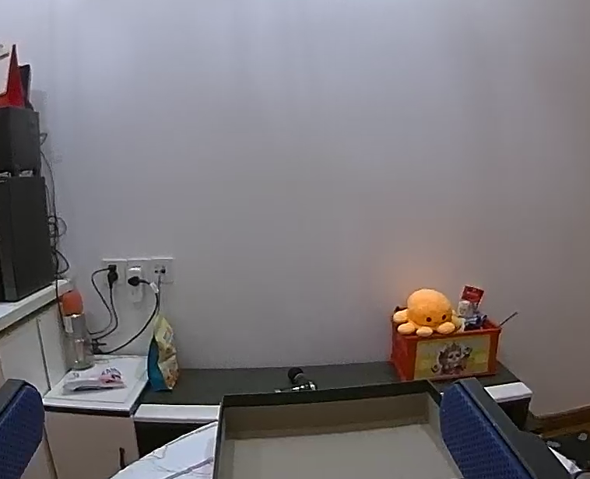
From the camera's viewpoint, the closer of the open box @ [332, 454] and pixel [380, 165] is the open box @ [332, 454].
Between pixel [8, 159] and pixel [252, 235], the one that lies farther from the camera is pixel [252, 235].
The depth of pixel [106, 93] is 148 cm.
